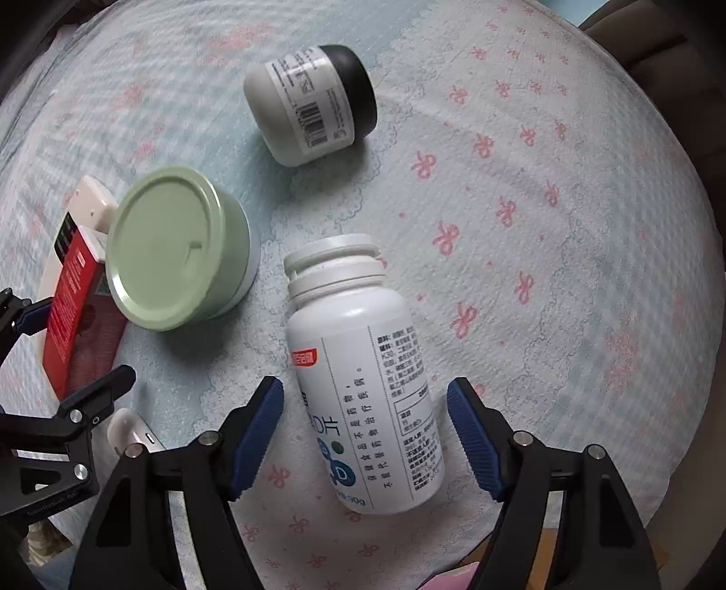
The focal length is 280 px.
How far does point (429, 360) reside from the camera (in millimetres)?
127

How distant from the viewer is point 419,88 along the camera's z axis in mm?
121

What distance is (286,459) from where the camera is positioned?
0.423 feet

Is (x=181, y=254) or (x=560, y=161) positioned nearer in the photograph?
(x=181, y=254)

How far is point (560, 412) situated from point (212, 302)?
190 millimetres

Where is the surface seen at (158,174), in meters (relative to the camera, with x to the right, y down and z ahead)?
(-0.086, -0.057, 0.083)

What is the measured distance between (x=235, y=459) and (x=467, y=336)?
109 mm

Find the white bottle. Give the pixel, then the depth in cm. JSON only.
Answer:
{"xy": [363, 386], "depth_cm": 8.5}

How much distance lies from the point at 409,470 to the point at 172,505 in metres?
0.180

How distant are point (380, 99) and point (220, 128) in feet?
0.302

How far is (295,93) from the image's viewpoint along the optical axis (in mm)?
78

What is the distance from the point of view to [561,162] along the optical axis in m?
0.124

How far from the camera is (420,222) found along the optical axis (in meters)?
0.124

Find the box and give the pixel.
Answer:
(73, 318)

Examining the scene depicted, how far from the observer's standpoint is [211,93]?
117 millimetres

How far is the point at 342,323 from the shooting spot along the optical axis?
3.46 inches

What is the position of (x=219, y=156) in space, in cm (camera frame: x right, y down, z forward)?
(-7.9, -8.4, 12.1)

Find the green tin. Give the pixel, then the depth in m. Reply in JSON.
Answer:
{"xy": [177, 245], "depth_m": 0.088}

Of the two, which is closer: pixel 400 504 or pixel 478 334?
pixel 400 504
